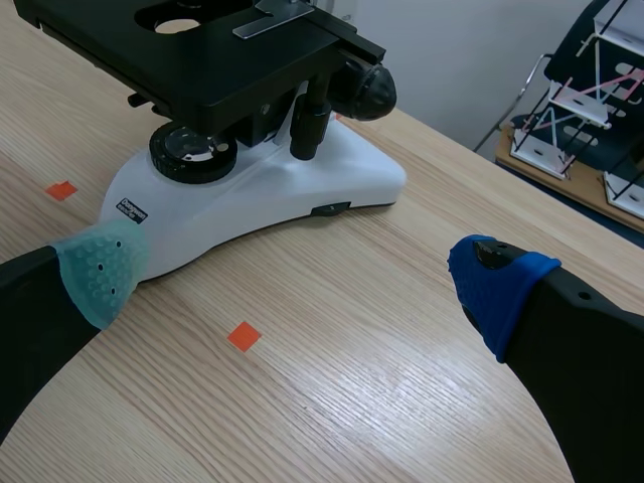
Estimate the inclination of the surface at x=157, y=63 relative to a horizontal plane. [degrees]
3
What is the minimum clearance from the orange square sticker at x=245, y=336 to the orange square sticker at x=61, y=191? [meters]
0.197
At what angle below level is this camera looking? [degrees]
52
